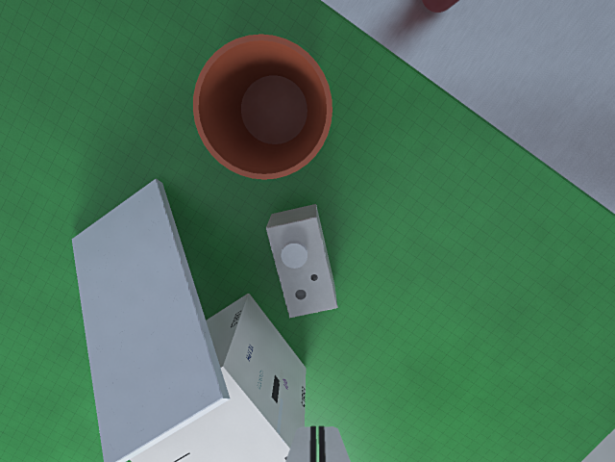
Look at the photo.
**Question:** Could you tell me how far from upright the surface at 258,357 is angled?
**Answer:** 0 degrees

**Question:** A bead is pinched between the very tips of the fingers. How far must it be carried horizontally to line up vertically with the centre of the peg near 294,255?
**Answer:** 1.4 centimeters

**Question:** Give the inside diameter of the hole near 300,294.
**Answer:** 0.8 centimeters

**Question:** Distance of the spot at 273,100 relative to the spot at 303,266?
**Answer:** 11.7 centimeters

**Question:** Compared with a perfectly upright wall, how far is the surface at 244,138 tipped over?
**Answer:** 9 degrees

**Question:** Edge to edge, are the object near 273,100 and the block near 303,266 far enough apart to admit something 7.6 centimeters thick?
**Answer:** Nope

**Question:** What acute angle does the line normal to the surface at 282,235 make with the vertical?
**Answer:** 0 degrees

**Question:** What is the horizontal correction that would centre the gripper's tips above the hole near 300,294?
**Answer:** 2.9 centimeters

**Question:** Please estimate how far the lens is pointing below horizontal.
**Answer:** 75 degrees

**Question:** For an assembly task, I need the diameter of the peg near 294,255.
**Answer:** 1.7 centimeters

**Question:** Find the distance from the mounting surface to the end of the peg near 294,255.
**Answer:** 0.7 centimeters

